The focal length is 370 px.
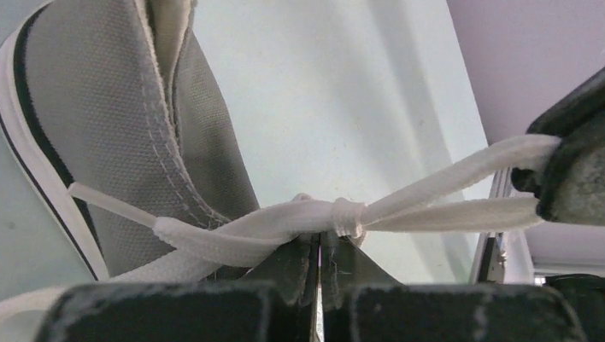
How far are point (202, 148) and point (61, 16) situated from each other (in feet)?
0.179

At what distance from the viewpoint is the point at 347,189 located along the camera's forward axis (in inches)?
10.08

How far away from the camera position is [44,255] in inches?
4.83

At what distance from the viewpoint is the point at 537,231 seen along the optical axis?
691 millimetres

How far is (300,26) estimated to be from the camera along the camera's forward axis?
0.235 metres

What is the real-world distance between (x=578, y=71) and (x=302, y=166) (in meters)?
0.511

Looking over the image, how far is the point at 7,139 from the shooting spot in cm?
11.8

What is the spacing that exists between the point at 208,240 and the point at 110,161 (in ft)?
0.101

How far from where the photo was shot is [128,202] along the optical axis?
0.309ft

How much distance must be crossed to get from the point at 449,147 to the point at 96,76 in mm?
407

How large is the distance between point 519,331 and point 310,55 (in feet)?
0.749

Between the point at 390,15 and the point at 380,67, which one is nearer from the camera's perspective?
the point at 380,67

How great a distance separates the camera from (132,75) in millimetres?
87

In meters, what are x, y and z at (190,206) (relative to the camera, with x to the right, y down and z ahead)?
(-0.029, 0.009, 0.098)

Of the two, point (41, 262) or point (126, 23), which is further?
point (41, 262)

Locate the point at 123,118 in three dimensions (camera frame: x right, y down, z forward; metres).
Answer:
(-0.042, -0.013, 0.090)

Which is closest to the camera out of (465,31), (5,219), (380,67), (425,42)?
(5,219)

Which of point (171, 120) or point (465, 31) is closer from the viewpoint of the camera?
point (171, 120)

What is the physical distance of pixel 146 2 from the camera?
3.38 inches

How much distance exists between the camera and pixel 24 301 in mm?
116

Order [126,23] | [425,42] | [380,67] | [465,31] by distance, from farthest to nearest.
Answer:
[465,31], [425,42], [380,67], [126,23]

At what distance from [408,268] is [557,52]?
1.389 feet

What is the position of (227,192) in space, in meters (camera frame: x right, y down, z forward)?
(-0.027, 0.008, 0.137)
